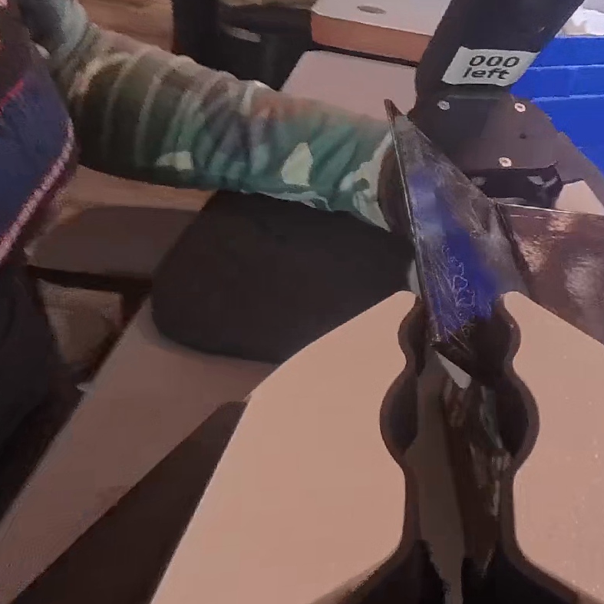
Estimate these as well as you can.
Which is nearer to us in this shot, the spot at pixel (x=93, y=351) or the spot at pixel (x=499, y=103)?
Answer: the spot at pixel (x=499, y=103)
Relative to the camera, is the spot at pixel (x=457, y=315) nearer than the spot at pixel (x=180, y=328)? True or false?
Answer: true
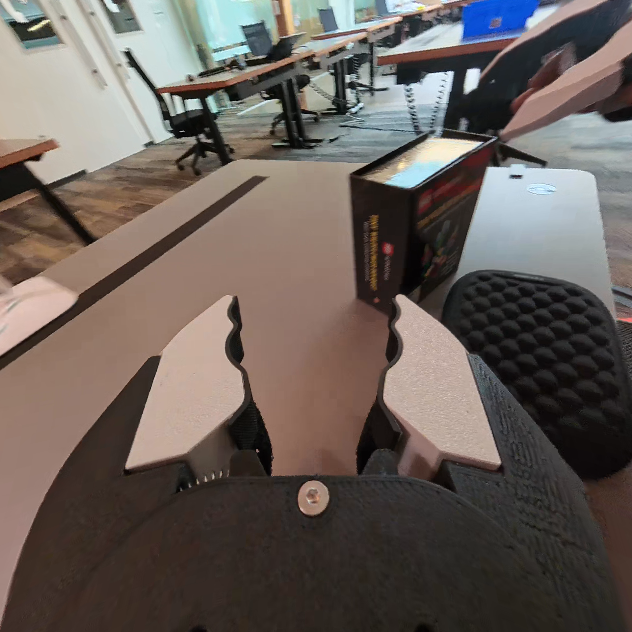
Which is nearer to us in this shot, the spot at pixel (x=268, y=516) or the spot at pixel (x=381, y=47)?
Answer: the spot at pixel (x=268, y=516)
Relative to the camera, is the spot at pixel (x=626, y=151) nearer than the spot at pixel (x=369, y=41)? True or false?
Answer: true
